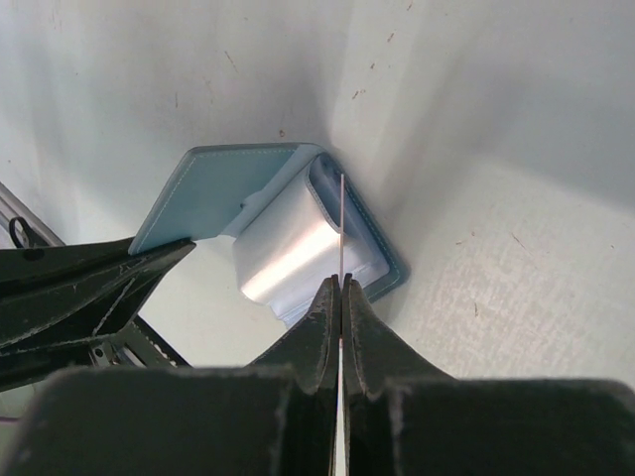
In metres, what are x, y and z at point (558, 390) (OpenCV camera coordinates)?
(0.018, 0.012, 0.031)

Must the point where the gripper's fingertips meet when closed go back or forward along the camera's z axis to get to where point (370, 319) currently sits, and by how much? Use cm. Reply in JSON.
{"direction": "back", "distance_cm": 4.8}

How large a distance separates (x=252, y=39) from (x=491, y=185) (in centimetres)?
16.0

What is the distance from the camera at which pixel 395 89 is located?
197 millimetres

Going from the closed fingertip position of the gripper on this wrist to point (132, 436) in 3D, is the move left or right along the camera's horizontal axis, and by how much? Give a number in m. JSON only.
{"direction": "left", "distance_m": 0.022}

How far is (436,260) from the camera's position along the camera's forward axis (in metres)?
0.21

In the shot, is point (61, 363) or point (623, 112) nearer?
point (623, 112)

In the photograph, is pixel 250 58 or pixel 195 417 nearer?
pixel 195 417

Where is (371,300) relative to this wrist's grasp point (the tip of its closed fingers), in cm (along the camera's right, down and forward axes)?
(2.2, 1.8, 8.8)

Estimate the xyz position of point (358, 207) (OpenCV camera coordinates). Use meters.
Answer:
(0.022, -0.016, 0.226)

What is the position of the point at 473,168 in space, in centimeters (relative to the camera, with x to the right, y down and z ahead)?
(6.8, -3.1, 18.3)

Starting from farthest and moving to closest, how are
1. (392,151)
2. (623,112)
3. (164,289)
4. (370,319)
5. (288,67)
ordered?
(164,289)
(288,67)
(392,151)
(623,112)
(370,319)

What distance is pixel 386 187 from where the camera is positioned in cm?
21.4

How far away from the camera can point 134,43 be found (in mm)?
325

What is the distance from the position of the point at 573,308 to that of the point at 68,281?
0.25 m

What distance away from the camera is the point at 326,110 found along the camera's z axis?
226 mm

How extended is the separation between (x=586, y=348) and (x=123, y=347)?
472 millimetres

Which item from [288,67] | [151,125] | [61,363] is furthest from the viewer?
[151,125]

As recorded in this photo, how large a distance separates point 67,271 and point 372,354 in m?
0.21

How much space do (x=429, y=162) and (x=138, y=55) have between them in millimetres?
247

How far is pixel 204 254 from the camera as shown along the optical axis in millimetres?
340

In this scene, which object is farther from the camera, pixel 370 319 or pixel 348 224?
pixel 348 224

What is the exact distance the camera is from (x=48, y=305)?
224 millimetres

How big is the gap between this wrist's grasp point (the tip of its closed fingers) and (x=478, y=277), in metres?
0.08

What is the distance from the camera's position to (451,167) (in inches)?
7.43

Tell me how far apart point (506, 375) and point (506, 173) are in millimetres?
97

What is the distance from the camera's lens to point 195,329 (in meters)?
0.38
